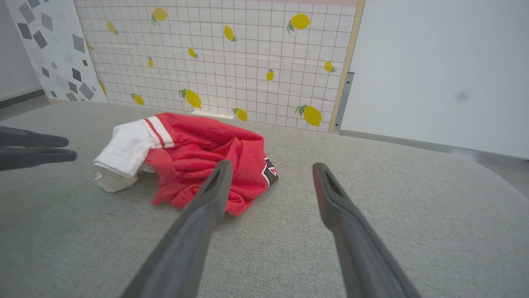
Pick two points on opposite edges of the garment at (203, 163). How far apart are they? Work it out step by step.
True size ≈ 19.2 cm
Edges: (103, 150), (278, 174)
Apparent size = √((278 − 103)² + (174 − 150)²) = 177 px
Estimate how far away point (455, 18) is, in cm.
74.9
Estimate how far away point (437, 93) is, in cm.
89.6
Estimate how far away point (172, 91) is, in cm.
101.8
